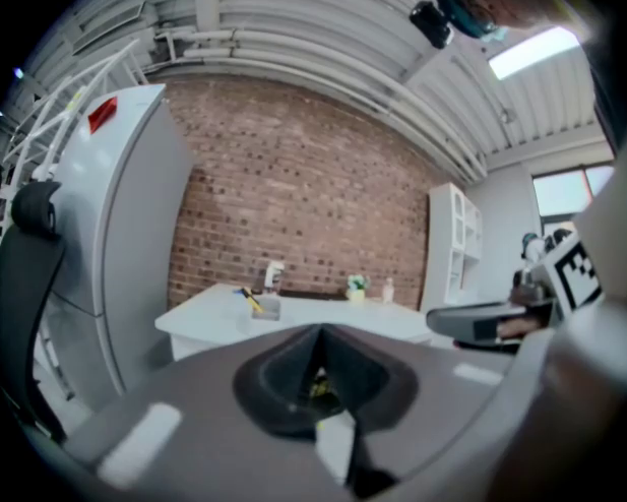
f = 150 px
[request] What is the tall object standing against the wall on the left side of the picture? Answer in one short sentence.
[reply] It looks like a tall grey refrigerator.
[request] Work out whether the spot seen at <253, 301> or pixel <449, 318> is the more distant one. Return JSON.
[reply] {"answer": "spot seen at <253, 301>"}
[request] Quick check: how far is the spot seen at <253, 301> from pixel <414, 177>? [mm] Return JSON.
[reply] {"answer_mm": 1797}
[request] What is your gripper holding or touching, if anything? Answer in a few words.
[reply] Something thin and whitish, hard to identify
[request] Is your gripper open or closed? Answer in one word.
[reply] Closed
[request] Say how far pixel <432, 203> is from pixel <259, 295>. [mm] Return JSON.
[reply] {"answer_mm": 1762}
